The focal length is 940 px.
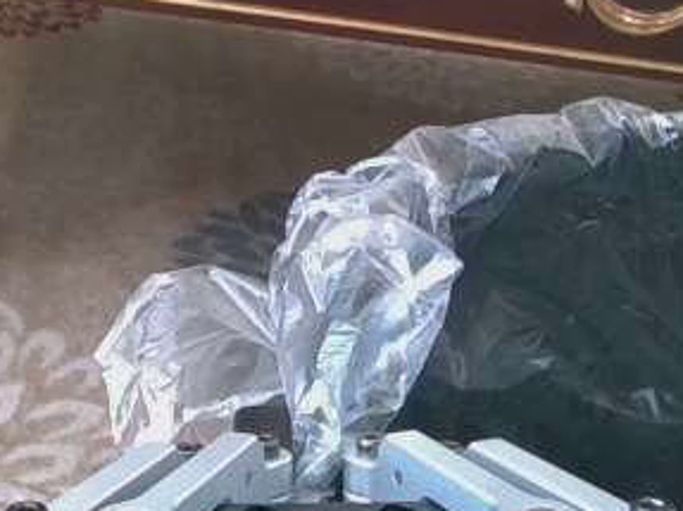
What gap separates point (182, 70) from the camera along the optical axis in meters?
1.135

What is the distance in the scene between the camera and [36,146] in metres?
0.951

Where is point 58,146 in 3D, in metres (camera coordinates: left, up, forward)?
(0.298, 0.115, 0.960)

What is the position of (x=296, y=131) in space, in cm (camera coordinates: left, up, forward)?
(5.4, 14.5, 108.9)

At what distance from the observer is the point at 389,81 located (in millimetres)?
1204

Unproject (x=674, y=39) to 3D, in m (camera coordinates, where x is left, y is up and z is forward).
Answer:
(-0.227, 0.149, 0.655)

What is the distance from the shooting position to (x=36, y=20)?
114.4 cm

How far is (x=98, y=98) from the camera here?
41.10 inches

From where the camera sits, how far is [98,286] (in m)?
0.823

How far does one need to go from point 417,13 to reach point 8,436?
0.422m

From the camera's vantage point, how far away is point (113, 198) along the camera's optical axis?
91.7 cm

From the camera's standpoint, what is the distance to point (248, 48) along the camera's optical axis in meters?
1.216

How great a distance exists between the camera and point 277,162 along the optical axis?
103.3 cm
